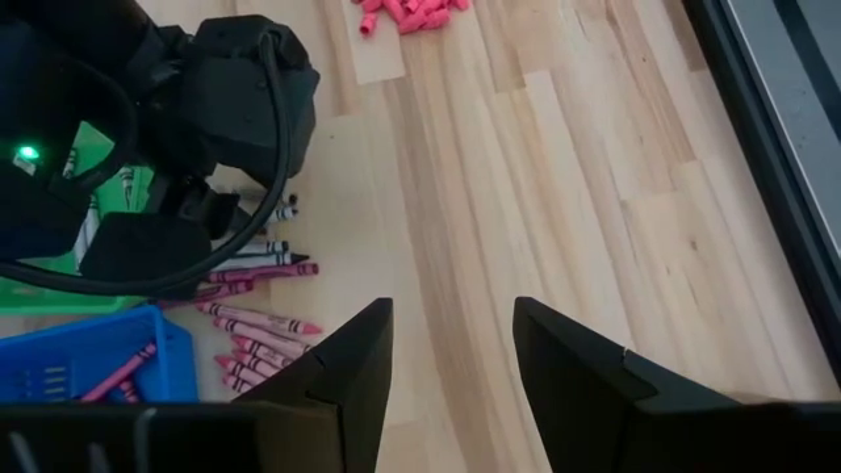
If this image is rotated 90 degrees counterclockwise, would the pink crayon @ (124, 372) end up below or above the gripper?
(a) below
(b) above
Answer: (a)
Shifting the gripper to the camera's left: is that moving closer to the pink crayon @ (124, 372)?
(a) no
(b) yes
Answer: (b)
